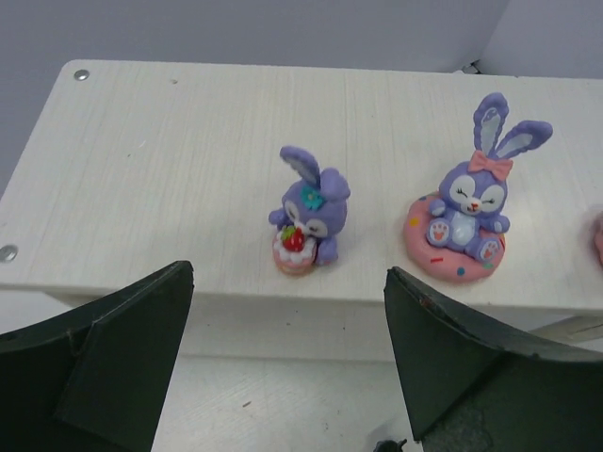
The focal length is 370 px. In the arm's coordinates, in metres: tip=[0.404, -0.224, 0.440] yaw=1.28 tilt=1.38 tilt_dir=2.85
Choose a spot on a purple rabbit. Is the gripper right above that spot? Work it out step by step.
Purple rabbit: at (315, 202)
Going straight down, the gripper lands at: (292, 385)
Error right in the image ~ 0.012 m
Error up in the image ~ 0.044 m
Image right, in the arm's axes = (cos(yaw), sin(yaw)) = (cos(1.28), sin(1.28)) = (0.287, 0.958)
Image up, in the arm's axes = (-sin(yaw), cos(yaw)) = (-0.958, 0.287)
Move = error right * image right + error up * image up = 0.012 * (0.287, 0.958) + 0.044 * (-0.958, 0.287) = (-0.039, 0.024) m
Target = tip + move = (0.404, -0.224) + (-0.039, 0.024) = (0.365, -0.200) m
Distance to move = sqrt((-0.039)**2 + 0.024**2) = 0.046 m
Lined up (within 0.02 m)? 0.046 >= 0.02, so no
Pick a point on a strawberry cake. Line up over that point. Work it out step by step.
Strawberry cake: at (294, 249)
Going straight down, the gripper lands at: (292, 385)
Error right in the image ~ 0.002 m
Error up in the image ~ 0.034 m
Image right, in the arm's axes = (cos(yaw), sin(yaw)) = (cos(1.28), sin(1.28)) = (0.287, 0.958)
Image up, in the arm's axes = (-sin(yaw), cos(yaw)) = (-0.958, 0.287)
Move = error right * image right + error up * image up = 0.002 * (0.287, 0.958) + 0.034 * (-0.958, 0.287) = (-0.032, 0.012) m
Target = tip + move = (0.404, -0.224) + (-0.032, 0.012) = (0.372, -0.212) m
Distance to move = sqrt((-0.032)**2 + 0.012**2) = 0.034 m
Already lined up (within 0.02 m)? 0.034 >= 0.02, so no
